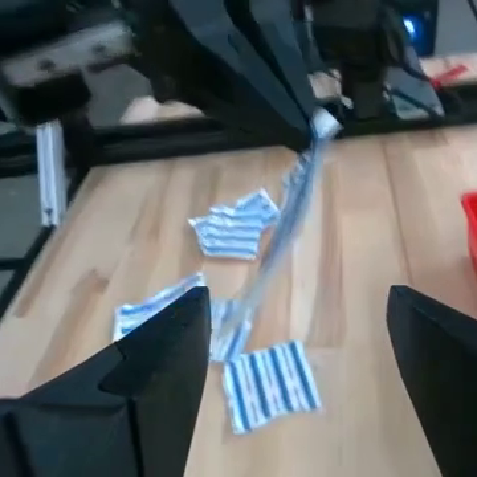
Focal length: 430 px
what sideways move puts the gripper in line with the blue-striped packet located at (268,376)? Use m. 0.011 left
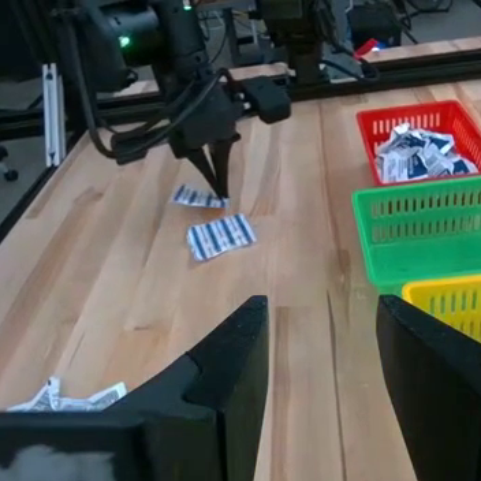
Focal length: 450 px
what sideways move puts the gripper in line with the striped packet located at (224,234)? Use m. 0.078 left
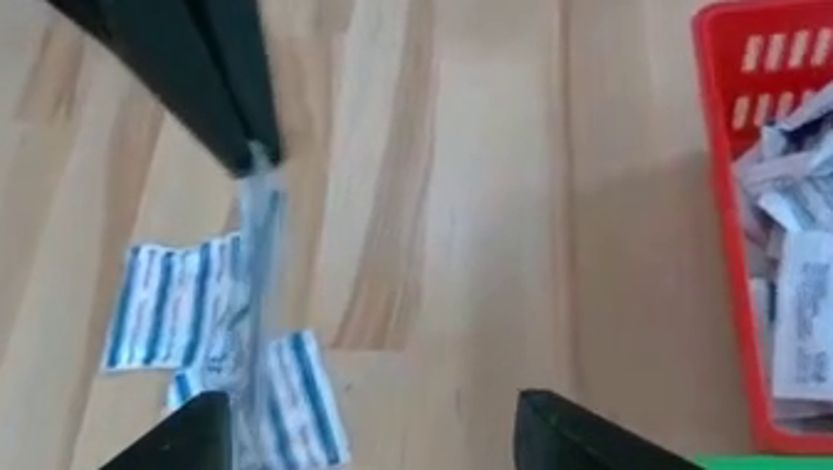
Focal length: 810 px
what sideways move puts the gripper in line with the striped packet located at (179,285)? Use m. 0.068 left
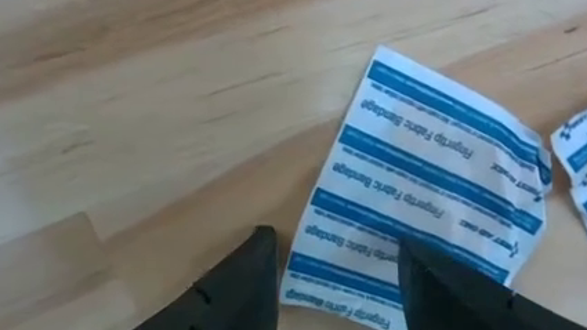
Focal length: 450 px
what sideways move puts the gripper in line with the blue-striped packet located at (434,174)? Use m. 0.021 right
